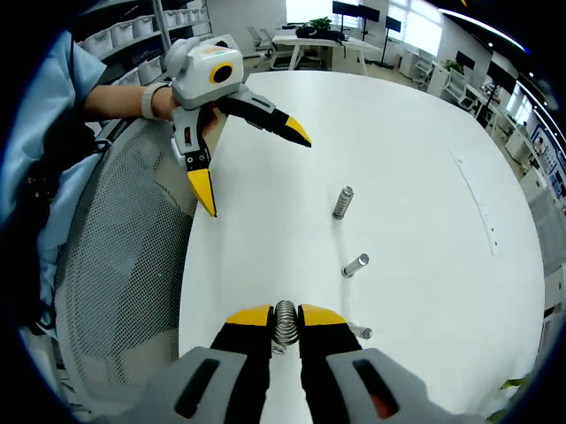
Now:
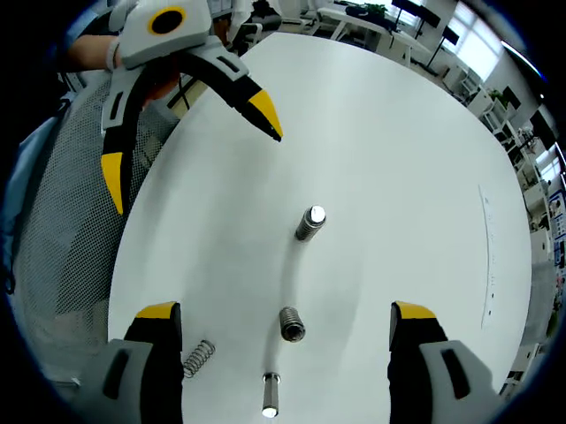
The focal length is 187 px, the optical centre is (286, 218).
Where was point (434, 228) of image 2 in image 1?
[424, 190]
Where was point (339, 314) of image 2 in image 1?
[381, 262]
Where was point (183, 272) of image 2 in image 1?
[256, 266]
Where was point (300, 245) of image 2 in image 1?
[338, 221]
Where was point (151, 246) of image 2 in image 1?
[218, 255]
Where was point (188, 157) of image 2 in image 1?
[230, 183]
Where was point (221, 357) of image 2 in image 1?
hidden
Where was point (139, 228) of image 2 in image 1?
[201, 245]
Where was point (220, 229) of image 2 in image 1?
[278, 226]
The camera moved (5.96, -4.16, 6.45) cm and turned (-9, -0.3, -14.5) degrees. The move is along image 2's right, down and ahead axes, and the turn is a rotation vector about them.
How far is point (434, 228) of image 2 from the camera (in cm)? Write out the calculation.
Match in image 1: (424, 190)
Lens distortion: too large to triangulate
Estimated depth ≈ 19.4 cm
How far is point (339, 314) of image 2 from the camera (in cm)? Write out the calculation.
Match in image 1: (381, 262)
Lens distortion: too large to triangulate
Estimated depth ≈ 16.0 cm
